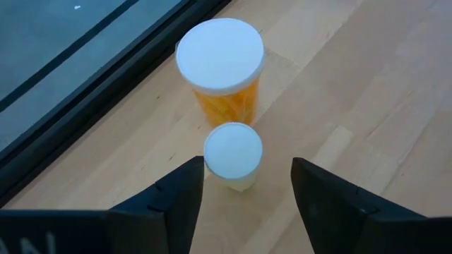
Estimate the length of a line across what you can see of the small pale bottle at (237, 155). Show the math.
True span ≈ 2.6 cm
Opposite edges: (204, 145), (259, 163)
Span in the image = √((259 − 204)² + (163 − 145)²) = 58 px
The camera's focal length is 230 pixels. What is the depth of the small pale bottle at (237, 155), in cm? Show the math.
Depth = focal length × true span / span in the image = 230 × 2.6 / 58 = 10.3 cm
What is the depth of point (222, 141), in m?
0.104
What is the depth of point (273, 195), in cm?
15.2
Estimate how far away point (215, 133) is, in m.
0.106
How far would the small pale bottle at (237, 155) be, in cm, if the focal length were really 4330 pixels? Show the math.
Depth = focal length × true span / span in the image = 4330 × 2.6 / 58 = 194.1 cm
